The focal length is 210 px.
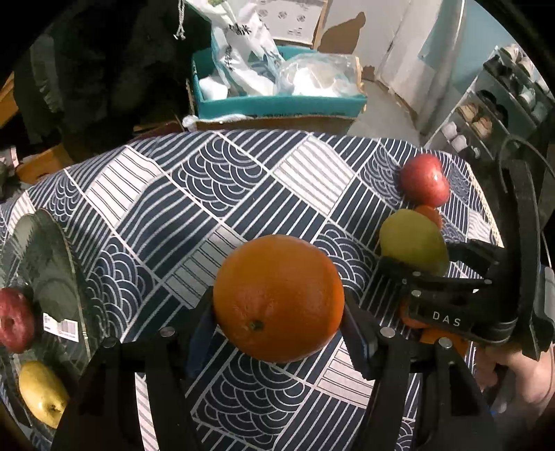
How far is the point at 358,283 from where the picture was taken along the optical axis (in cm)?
19.3

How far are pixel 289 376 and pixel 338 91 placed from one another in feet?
1.597

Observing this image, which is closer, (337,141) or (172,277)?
(172,277)

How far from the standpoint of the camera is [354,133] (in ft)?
2.865

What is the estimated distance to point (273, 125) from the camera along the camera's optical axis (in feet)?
1.185

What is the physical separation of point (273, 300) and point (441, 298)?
114 mm

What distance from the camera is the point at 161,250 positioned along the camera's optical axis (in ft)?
0.486

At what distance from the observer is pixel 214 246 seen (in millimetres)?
167

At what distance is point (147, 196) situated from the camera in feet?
0.537

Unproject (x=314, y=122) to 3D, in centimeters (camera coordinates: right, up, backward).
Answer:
(7.7, 22.7, -38.5)

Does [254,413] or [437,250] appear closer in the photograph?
[254,413]

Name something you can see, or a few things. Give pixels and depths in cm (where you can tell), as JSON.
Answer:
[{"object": "glass plate", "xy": [52, 278]}, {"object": "patterned tablecloth", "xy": [214, 194], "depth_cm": 18.6}]

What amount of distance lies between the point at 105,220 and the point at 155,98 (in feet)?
1.422

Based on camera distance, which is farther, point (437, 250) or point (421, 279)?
point (437, 250)

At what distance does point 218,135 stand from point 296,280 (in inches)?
7.30

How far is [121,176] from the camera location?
0.166m

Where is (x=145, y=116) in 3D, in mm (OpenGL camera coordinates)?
(-398, 361, -486)

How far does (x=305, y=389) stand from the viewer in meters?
0.139
